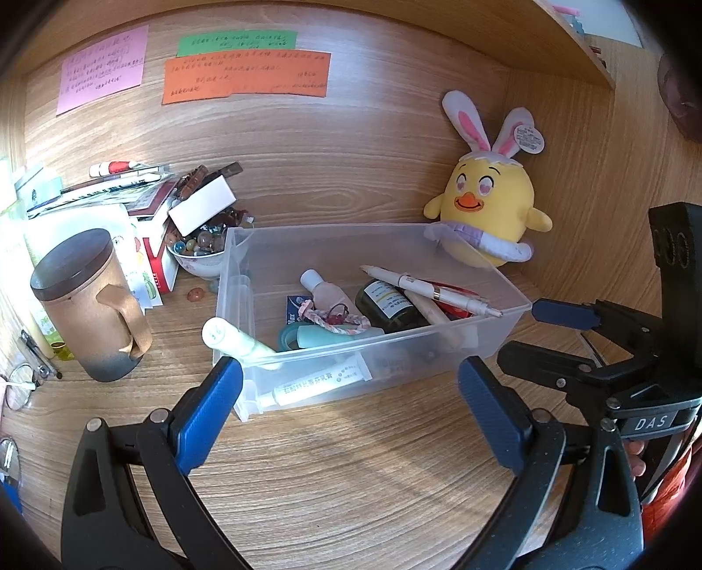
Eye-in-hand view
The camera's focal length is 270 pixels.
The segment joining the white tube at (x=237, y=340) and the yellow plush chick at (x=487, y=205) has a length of 13 in.
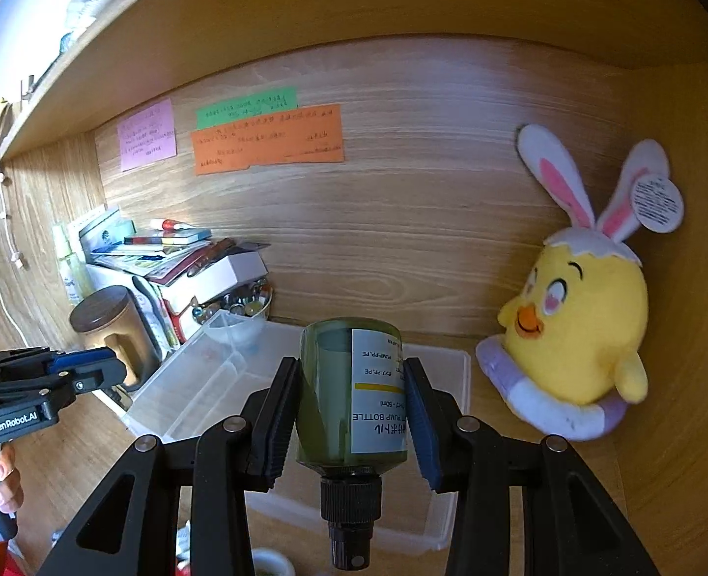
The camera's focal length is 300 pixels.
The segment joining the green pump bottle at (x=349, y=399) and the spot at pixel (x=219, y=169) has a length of 14 in.
